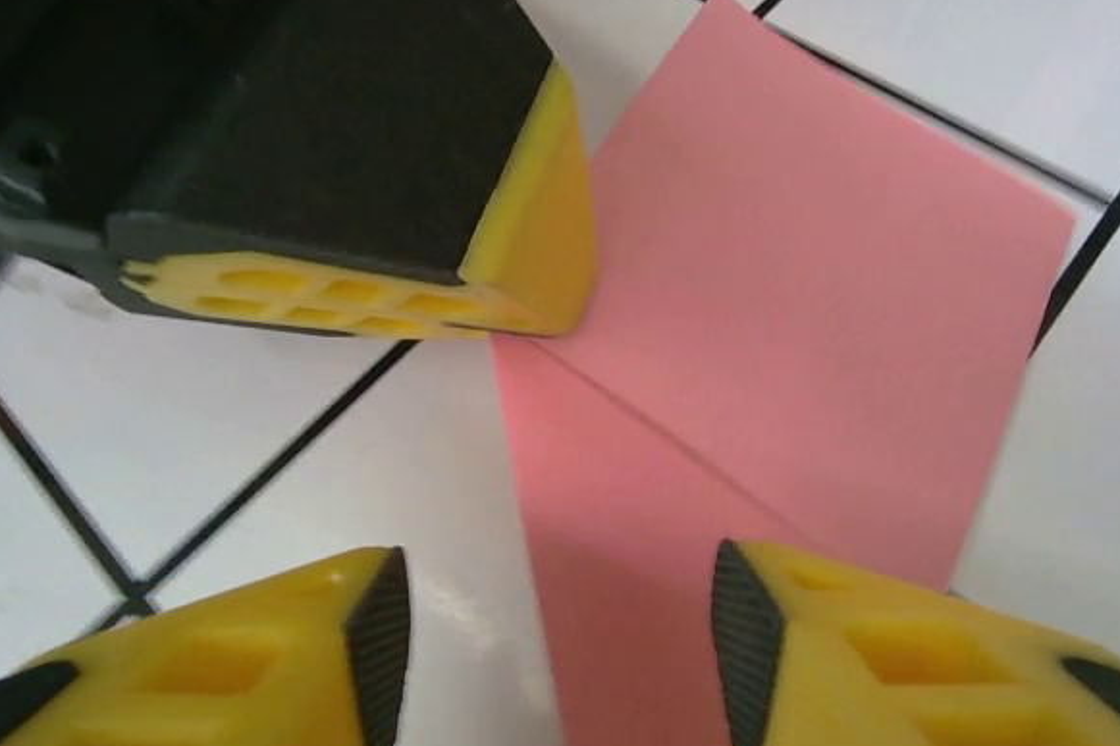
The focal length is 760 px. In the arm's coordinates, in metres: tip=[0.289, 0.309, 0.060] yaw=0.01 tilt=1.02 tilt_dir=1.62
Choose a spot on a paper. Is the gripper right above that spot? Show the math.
Paper: at (793, 363)
Going straight down, the gripper lands at: (582, 646)
Gap right in the picture ≈ 0.046 m
Gap up in the picture ≈ 0.053 m
Picture right, in the arm's axes = (cos(yaw), sin(yaw)) = (cos(0.01), sin(0.01)) = (1.000, 0.010)
Picture up, in the arm's axes = (-sin(yaw), cos(yaw)) = (-0.010, 1.000)
Move = gap right * picture right + gap up * picture up = 0.046 * (1.000, 0.010) + 0.053 * (-0.010, 1.000) = (0.045, 0.053) m
Goal = tip + move = (0.289, 0.309) + (0.045, 0.053) = (0.334, 0.362) m
Distance to move = sqrt(0.045^2 + 0.053^2) = 0.070 m
Lined up (within 0.02 m)? 0.070 >= 0.02, so no
